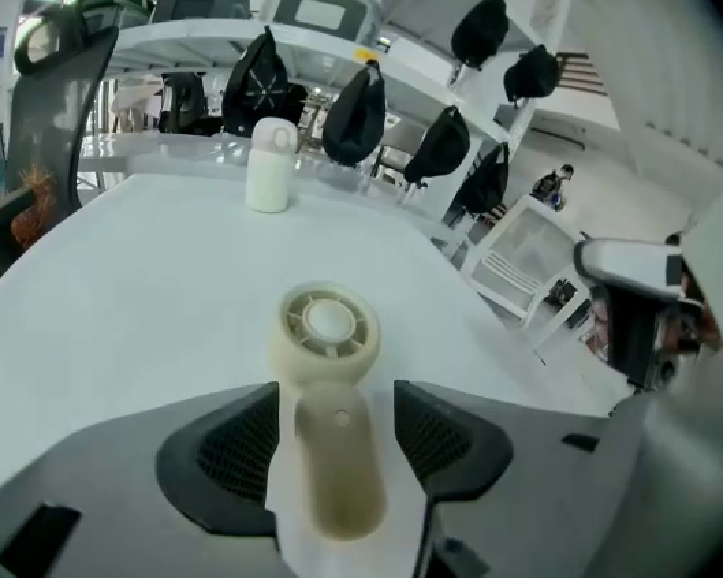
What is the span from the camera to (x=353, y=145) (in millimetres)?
442

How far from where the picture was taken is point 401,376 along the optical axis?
165 mm

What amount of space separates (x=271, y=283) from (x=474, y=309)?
0.925ft

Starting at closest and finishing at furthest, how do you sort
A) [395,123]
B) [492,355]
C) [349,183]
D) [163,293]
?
1. [163,293]
2. [492,355]
3. [349,183]
4. [395,123]

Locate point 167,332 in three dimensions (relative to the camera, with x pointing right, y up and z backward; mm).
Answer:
(-141, -33, -112)

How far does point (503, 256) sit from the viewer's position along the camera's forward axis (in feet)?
2.86

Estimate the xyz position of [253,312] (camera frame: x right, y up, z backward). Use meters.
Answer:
(-0.090, -0.020, -0.158)

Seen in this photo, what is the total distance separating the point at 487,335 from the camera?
0.26 m

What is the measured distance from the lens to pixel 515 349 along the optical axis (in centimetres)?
25.9

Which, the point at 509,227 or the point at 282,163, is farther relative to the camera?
the point at 509,227

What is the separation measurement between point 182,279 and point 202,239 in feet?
0.23

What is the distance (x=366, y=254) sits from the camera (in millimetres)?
299

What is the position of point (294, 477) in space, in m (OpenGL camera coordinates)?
(-0.031, -0.096, -0.079)

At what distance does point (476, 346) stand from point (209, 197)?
0.45m

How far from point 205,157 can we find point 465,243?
1116mm

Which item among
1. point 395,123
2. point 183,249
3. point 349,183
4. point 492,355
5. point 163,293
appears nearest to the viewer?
point 163,293

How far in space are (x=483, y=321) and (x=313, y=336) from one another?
0.28m

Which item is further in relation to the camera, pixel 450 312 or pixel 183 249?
pixel 450 312

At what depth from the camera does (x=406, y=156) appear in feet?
4.22

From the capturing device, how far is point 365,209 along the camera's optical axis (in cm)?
46.0

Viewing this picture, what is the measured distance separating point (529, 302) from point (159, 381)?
1.32 meters

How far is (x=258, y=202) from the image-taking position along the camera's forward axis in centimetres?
27.6

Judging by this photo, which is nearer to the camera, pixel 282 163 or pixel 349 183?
pixel 282 163
